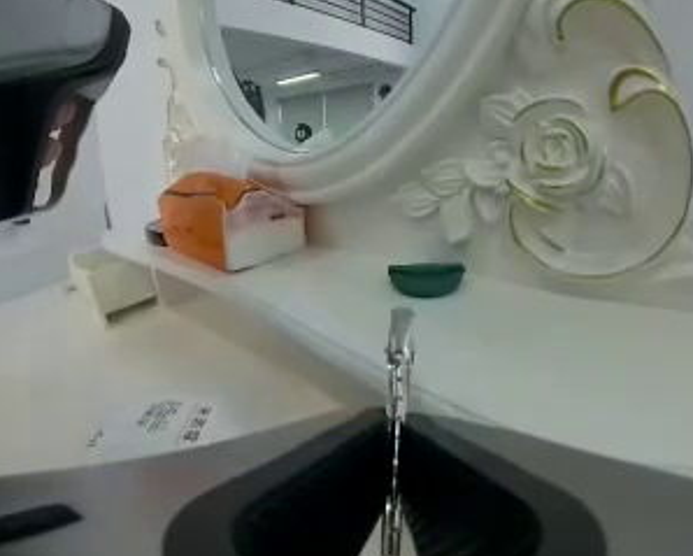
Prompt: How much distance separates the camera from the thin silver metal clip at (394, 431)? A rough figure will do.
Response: 4 inches or so.

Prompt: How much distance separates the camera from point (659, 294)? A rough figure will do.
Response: 6 inches or so.

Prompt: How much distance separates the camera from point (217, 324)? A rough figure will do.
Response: 15 inches or so.

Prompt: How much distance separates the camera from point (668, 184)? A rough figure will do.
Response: 5 inches or so.

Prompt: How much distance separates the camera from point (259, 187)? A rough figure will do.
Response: 13 inches or so.

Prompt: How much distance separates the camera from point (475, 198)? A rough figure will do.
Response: 9 inches or so.

